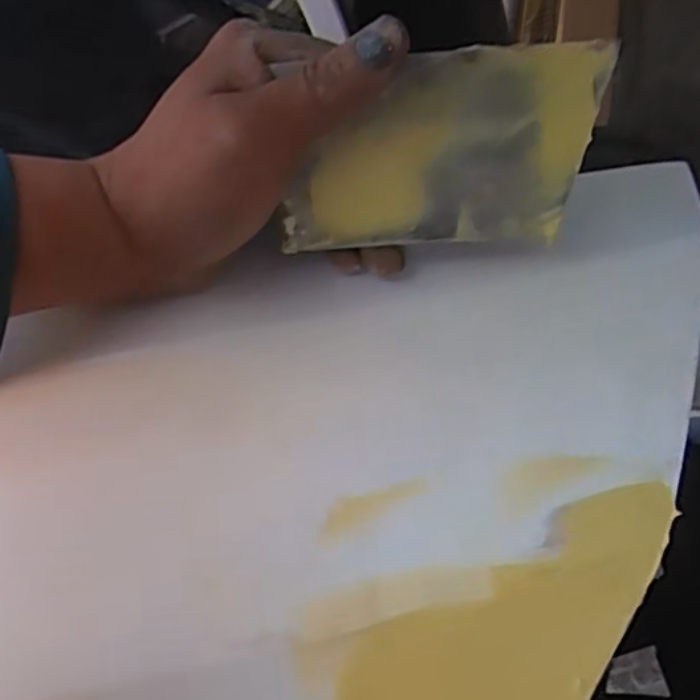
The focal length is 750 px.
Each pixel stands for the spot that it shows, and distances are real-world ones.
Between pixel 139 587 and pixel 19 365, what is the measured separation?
0.11m

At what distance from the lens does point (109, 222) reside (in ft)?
0.93

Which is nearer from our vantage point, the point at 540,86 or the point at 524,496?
the point at 540,86

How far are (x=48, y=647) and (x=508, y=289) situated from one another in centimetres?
25.3

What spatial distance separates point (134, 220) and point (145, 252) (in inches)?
0.55

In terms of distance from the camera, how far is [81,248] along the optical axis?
0.28 meters

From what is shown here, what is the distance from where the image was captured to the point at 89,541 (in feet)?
1.05

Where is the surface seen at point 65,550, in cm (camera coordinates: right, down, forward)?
(-12.4, 8.7, 32.0)

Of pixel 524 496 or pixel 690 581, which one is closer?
pixel 524 496

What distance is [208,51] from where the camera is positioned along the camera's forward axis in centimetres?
28.0

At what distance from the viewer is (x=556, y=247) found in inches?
12.79

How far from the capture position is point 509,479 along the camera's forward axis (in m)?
0.32

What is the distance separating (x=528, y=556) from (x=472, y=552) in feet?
0.08

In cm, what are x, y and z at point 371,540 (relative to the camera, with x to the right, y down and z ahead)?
(0.9, 8.2, 32.0)

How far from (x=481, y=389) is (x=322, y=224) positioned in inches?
3.88

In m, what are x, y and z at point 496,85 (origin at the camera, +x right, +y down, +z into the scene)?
(0.056, -0.102, 0.291)

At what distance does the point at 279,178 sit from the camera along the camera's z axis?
0.28 meters

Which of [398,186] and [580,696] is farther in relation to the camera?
[580,696]

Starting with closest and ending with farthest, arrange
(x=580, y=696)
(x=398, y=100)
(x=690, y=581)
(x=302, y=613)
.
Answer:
(x=398, y=100) → (x=302, y=613) → (x=580, y=696) → (x=690, y=581)

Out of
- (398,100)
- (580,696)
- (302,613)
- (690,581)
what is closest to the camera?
(398,100)

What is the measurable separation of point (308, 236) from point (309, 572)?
0.470 feet

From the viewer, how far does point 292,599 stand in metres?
0.32

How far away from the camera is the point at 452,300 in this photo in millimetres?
327
